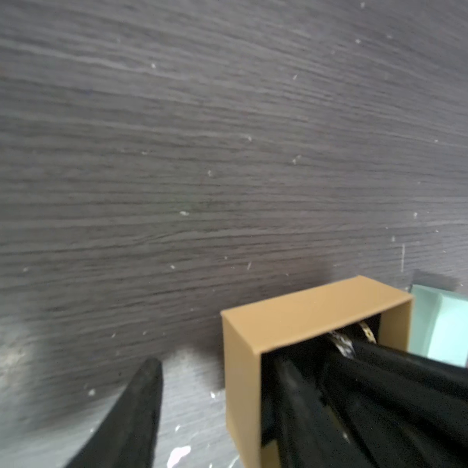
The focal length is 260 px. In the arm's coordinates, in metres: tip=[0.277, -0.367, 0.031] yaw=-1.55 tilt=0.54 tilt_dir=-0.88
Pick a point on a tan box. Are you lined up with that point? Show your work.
Tan box: pixel (253, 328)
Spot straight below the gripper: (198, 352)
Offset right in the image ≈ 0.010 m
Offset up in the image ≈ 0.019 m
Image right, in the arm's axes = (cos(yaw), sin(yaw)) = (cos(-1.55), sin(-1.55)) = (0.021, -1.000)
Image up, in the arm's axes = (-sin(yaw), cos(yaw)) = (1.000, 0.021)
Move = offset right × image right + offset up × image up = 0.010 × (0.021, -1.000) + 0.019 × (1.000, 0.021) = (0.019, -0.010) m
Target = tip + move = (0.277, -0.367) + (0.019, -0.010) = (0.296, -0.377) m
Distance to move = √(0.019² + (-0.010)²) = 0.021 m
Lined up (within 0.02 m)? 0.021 ≥ 0.02, so no
